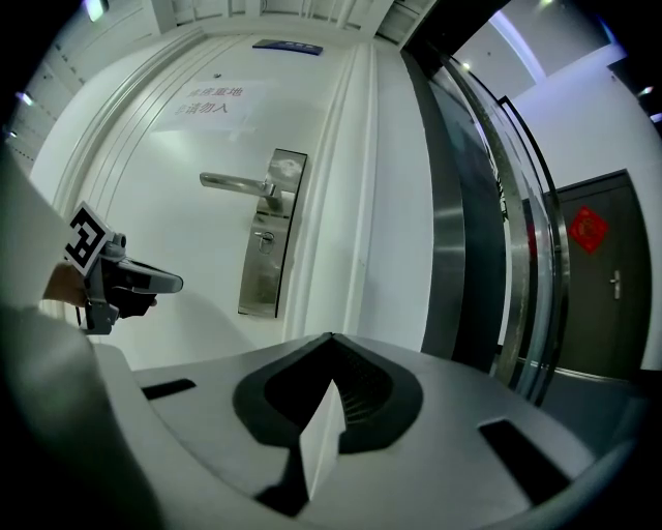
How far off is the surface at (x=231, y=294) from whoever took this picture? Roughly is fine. Approx. 247 mm.
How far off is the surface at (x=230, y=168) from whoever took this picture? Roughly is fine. Approx. 257 mm.
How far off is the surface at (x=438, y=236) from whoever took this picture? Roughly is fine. Approx. 321 mm.
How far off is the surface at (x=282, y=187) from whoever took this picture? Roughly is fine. Approx. 275 mm.
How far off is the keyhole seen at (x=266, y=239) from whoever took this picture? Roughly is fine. Approx. 259 mm.
